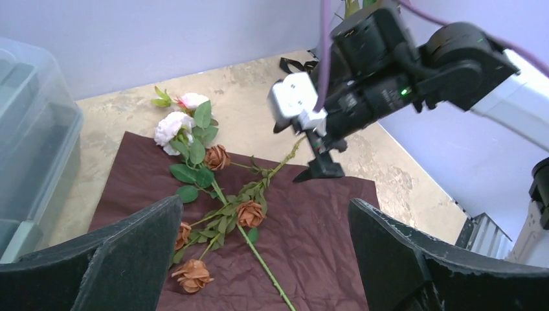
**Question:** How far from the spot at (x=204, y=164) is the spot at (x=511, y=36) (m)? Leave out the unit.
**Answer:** 0.712

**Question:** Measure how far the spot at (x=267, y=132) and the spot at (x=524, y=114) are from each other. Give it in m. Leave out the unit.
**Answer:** 0.454

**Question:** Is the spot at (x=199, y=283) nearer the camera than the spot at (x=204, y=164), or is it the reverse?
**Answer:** spot at (x=199, y=283)

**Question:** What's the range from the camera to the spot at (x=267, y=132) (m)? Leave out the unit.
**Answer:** 0.644

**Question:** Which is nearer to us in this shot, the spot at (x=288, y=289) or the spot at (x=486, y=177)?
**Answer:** spot at (x=288, y=289)

